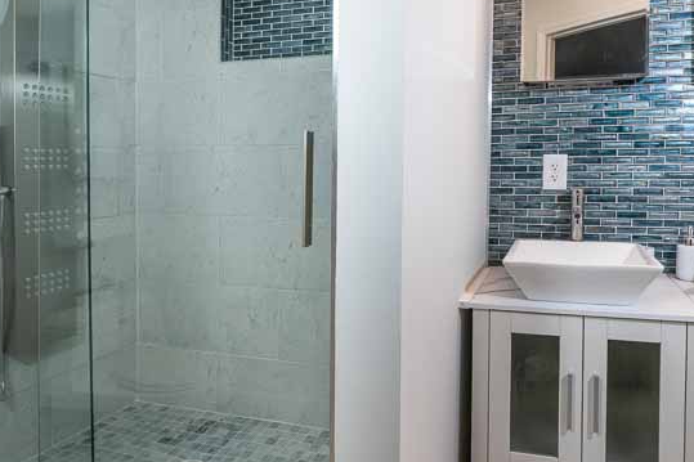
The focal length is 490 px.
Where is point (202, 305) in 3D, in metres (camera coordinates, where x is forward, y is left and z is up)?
(1.87, 0.46, -0.24)

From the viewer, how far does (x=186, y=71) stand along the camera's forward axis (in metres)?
1.70

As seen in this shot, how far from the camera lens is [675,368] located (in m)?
1.33

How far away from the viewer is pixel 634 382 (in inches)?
54.7

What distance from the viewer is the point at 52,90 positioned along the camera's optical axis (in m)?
1.51

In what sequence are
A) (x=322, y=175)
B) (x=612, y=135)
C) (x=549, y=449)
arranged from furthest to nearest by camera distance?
(x=612, y=135), (x=549, y=449), (x=322, y=175)

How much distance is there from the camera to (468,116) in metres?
1.62

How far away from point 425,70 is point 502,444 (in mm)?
1159

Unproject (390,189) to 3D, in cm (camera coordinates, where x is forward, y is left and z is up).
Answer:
(97, -10, 9)

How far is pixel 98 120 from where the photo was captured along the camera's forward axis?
1.58 metres

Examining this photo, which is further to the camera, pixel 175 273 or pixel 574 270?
pixel 175 273

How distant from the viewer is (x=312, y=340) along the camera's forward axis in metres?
1.41

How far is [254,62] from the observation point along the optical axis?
5.28ft

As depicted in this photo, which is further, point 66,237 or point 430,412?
point 66,237

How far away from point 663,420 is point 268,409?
1.23 m

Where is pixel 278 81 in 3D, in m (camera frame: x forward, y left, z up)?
(1.57, 0.20, 0.48)

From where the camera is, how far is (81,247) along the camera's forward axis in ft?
5.20

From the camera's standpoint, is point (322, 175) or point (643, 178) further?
point (643, 178)

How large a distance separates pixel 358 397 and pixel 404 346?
0.43ft

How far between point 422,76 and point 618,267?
0.78 m

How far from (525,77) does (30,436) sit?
6.60 feet

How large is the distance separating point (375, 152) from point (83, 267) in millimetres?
1032

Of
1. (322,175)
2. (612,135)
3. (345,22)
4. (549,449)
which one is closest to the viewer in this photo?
(345,22)
